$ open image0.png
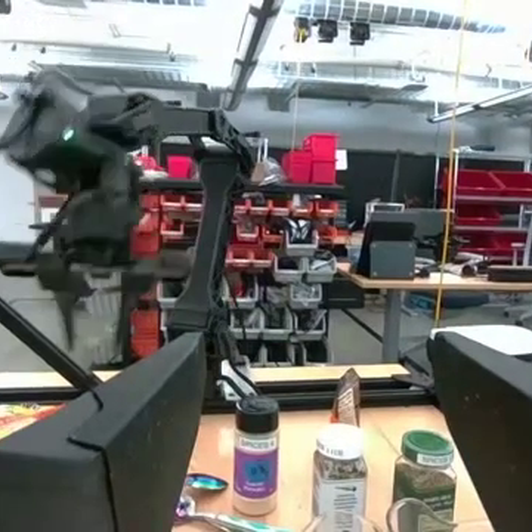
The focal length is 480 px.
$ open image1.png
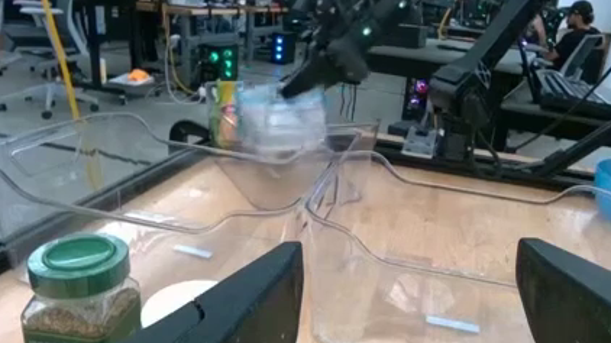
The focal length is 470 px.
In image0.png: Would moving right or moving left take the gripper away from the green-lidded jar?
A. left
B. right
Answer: A
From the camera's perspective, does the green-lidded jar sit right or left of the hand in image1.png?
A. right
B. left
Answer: B
